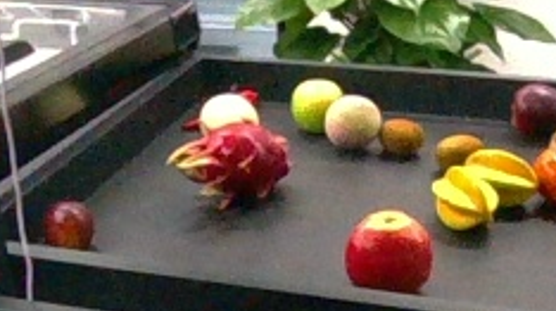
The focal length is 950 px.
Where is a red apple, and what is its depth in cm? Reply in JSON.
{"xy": [388, 255], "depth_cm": 97.8}
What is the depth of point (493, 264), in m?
1.055
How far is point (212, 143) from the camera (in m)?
1.169
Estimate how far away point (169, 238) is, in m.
1.116
